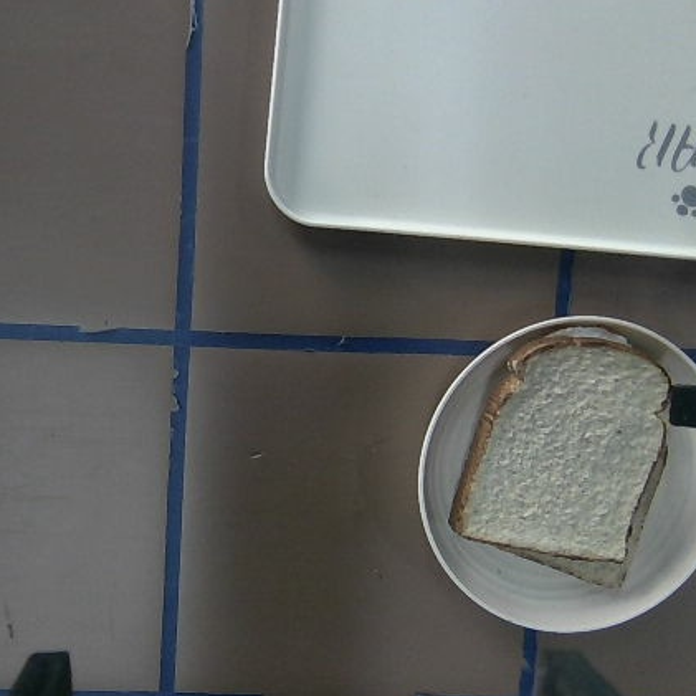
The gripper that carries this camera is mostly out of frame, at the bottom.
* **the tray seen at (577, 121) forward separation from the gripper tips along the approach axis:** 34.1 cm
* **Cam-frame end effector up/down to face the tray:** Up
* **the tray L/R of the jaws:** Right
* **the plate seen at (526, 592) side-to-side offset from the gripper axis:** 17.2 cm to the right
* **the bread lateral position vs fingertips:** 18.0 cm to the right
* **gripper advance to level with the bread:** 30.2 cm
